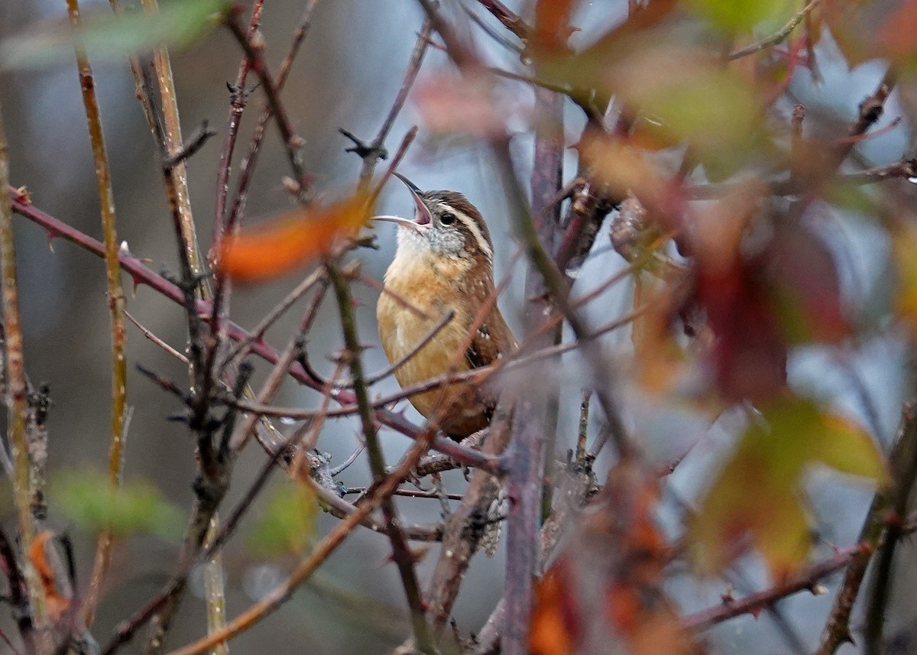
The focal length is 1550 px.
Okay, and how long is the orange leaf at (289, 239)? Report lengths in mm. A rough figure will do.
43 mm
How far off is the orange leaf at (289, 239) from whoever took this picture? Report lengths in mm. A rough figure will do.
426 mm
